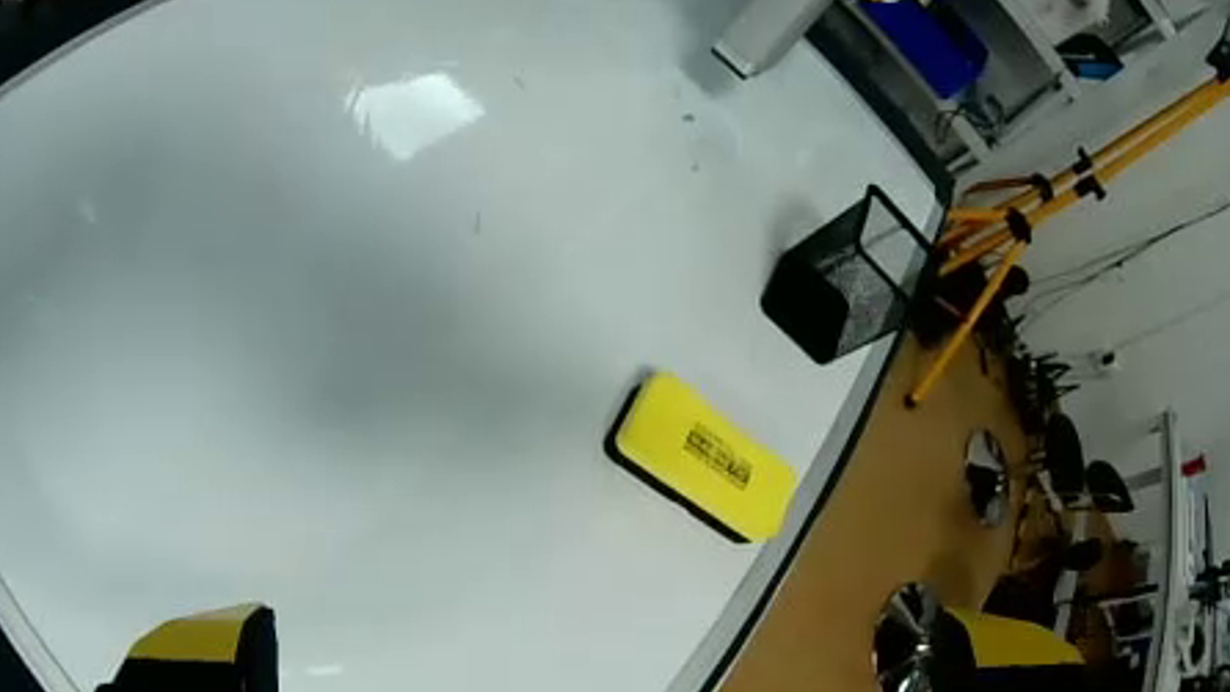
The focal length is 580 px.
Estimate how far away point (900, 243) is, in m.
0.362
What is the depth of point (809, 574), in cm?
132.8
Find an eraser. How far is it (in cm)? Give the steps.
Location: (707, 459)
Opposite edges: (675, 503), (729, 423)
Size in the image = √((729 - 675)² + (503 - 423)²) = 97 px
Real size ≈ 5.4 cm
Depth = focal length · real size / size in the image = 580 · 5.4 / 97 = 32.3 cm
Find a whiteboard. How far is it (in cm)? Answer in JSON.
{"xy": [263, 304], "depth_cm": 25.2}
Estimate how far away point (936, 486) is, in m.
1.668
